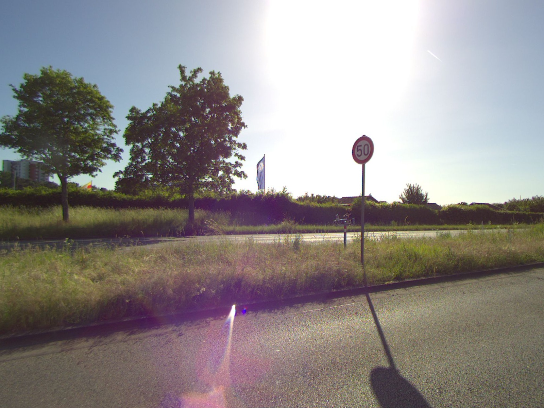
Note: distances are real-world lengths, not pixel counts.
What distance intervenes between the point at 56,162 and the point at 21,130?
11.9 feet

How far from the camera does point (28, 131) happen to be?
19.7 m

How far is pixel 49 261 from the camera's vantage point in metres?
5.96

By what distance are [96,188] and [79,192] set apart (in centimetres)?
164

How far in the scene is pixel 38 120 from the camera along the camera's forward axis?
65.9 ft

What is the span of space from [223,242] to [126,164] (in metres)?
20.7

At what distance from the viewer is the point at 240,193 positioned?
34.7m

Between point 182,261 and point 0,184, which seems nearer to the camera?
point 182,261

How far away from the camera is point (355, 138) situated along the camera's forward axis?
7.56 m

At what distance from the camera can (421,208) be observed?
4267 centimetres

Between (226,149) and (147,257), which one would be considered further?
(226,149)

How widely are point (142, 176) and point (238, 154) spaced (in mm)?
8316

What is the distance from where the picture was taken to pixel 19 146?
2081 centimetres

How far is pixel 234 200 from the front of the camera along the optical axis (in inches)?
1346

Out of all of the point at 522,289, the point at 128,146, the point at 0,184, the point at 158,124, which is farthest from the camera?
the point at 0,184

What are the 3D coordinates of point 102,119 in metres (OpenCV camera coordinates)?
(-12.13, -5.79, 24.01)

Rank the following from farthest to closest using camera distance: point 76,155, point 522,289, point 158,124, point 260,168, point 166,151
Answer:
point 260,168 → point 166,151 → point 158,124 → point 76,155 → point 522,289

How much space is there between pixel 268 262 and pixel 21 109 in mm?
24973

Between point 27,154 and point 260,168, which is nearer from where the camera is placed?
point 27,154

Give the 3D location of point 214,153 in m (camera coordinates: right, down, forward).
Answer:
(-4.06, -3.39, 23.49)

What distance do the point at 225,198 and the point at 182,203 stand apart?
222 inches

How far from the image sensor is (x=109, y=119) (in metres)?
24.3

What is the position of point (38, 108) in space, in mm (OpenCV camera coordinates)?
(-13839, -5422, 19861)
